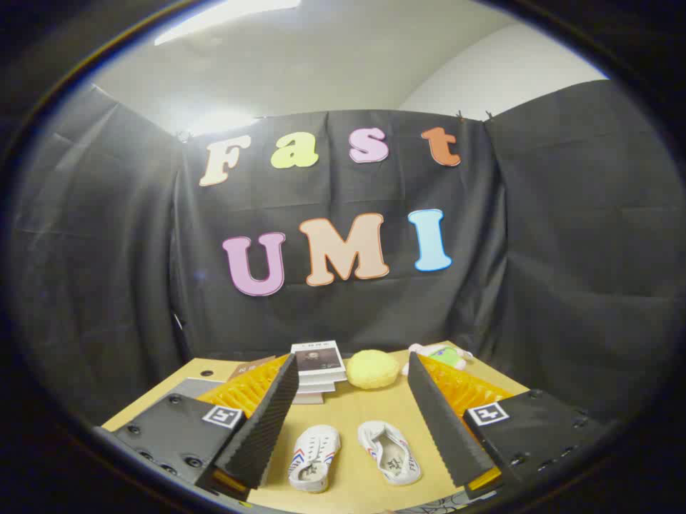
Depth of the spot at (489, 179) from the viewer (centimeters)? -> about 103.5 cm
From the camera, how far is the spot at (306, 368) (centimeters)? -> about 62.4 cm
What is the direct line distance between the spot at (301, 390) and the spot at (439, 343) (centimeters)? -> about 73.5 cm
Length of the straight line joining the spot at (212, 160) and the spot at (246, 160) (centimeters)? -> about 23.1 cm
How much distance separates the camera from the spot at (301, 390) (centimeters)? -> about 56.3 cm
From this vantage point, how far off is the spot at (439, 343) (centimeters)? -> about 100.1 cm
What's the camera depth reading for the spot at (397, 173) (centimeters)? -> about 110.6 cm
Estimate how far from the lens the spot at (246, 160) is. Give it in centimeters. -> about 110.1 cm
